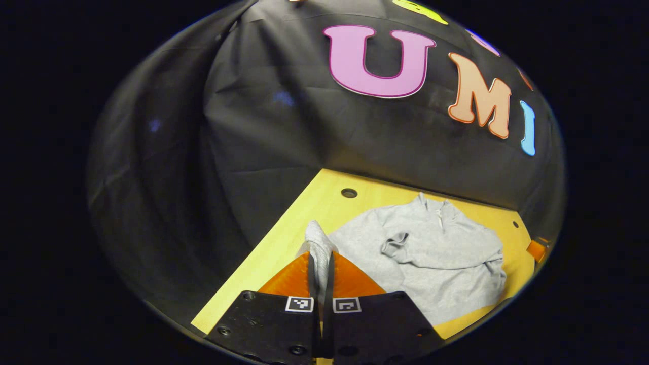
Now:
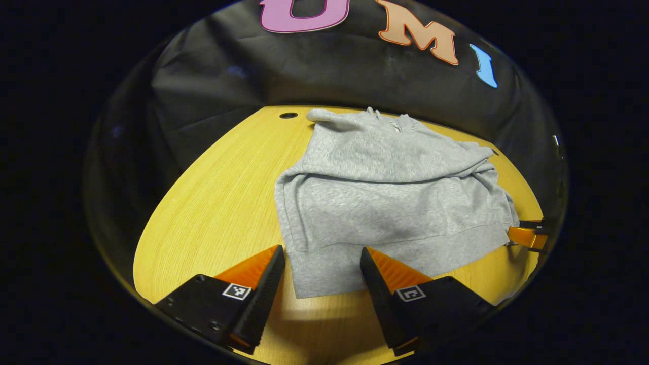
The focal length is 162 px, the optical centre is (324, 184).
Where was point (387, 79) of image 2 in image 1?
[441, 162]
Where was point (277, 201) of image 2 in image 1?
hidden
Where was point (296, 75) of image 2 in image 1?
[362, 148]
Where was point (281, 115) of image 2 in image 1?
[342, 191]
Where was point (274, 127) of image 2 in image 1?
[339, 208]
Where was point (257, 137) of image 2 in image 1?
[326, 219]
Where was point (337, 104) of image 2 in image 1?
[393, 180]
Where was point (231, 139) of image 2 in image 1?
[300, 214]
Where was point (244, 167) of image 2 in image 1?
hidden
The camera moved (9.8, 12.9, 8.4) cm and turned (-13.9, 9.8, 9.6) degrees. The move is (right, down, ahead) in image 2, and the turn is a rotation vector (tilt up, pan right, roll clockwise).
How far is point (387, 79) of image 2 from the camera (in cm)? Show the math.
Same point in image 1: (441, 162)
Lens distortion: too large to triangulate
Depth by eye: about 40.5 cm
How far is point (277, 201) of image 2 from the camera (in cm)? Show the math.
Same point in image 1: hidden, so can't triangulate
Depth by eye: about 18.7 cm
